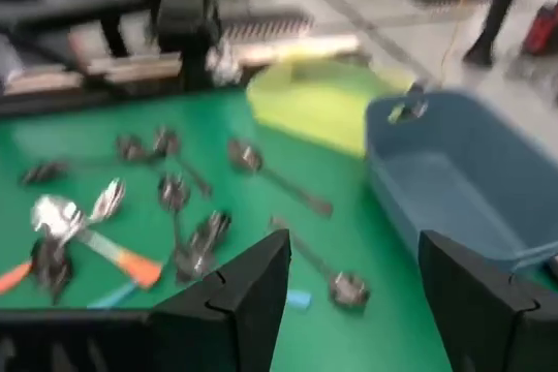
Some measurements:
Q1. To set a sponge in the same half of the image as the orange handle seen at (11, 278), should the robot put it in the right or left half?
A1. left

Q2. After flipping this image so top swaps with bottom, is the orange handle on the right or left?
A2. left

